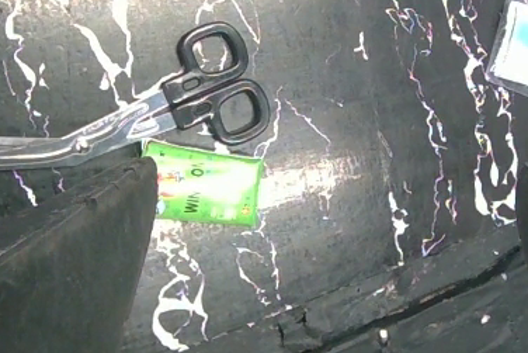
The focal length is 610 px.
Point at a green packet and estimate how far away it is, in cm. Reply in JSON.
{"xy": [207, 179], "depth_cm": 28.4}
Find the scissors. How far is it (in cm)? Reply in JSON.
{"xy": [181, 101], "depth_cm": 29.7}
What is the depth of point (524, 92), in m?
0.41
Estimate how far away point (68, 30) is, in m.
0.28
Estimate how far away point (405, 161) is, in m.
0.36
